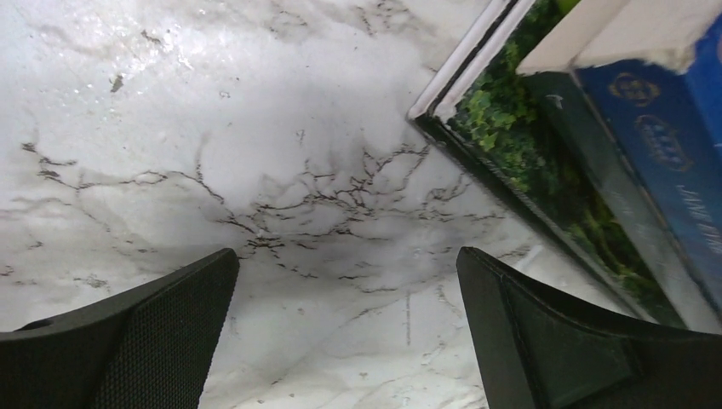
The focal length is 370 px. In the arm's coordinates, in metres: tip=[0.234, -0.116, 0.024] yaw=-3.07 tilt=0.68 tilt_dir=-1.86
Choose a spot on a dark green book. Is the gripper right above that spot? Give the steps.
Dark green book: at (477, 112)
Where the gripper would land: (337, 242)
Gap right in the picture ≈ 0.045 m
Gap up in the picture ≈ 0.055 m
Picture right, in the arm's axes = (cos(yaw), sin(yaw)) = (cos(-3.07), sin(-3.07)) = (-0.997, -0.072)
Picture up, in the arm's axes = (-sin(yaw), cos(yaw)) = (0.072, -0.997)
Move = gap right · picture right + gap up · picture up = 0.045 · (-0.997, -0.072) + 0.055 · (0.072, -0.997) = (-0.041, -0.058) m
Target = tip + move = (0.234, -0.116) + (-0.041, -0.058) = (0.193, -0.174) m
Length of the move = √((-0.041)² + (-0.058)²) = 0.071 m
Lined up (within 0.02 m)? 0.071 ≥ 0.02, so no
